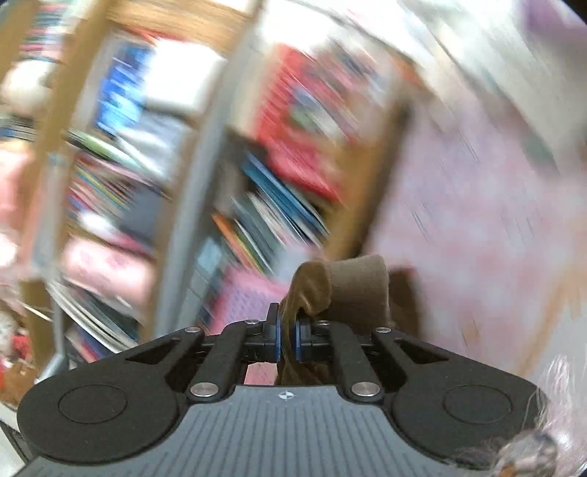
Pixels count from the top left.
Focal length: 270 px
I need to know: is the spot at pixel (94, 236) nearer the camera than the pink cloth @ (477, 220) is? No
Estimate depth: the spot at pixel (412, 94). Approximately 0.302 m
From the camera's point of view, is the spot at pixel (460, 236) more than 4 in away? Yes
